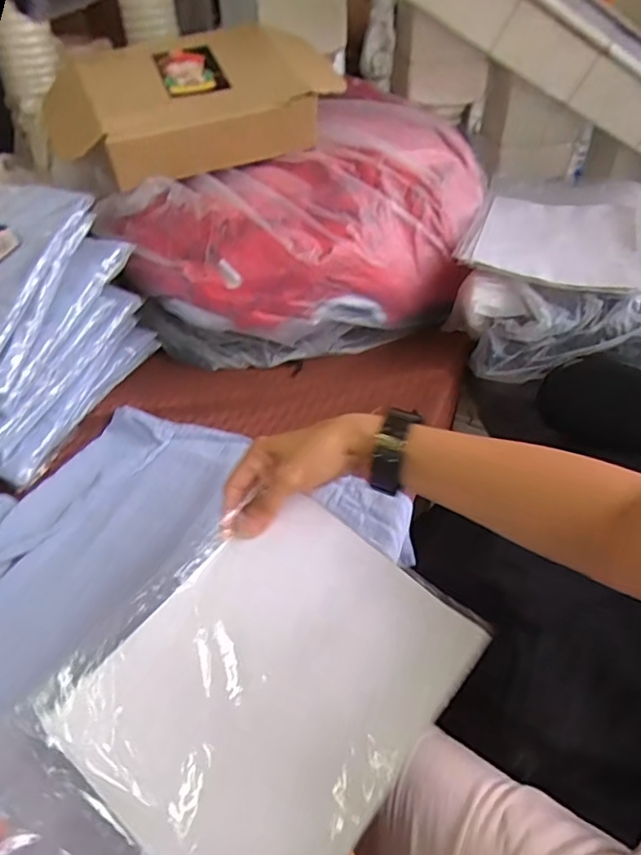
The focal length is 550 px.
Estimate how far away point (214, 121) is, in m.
0.695
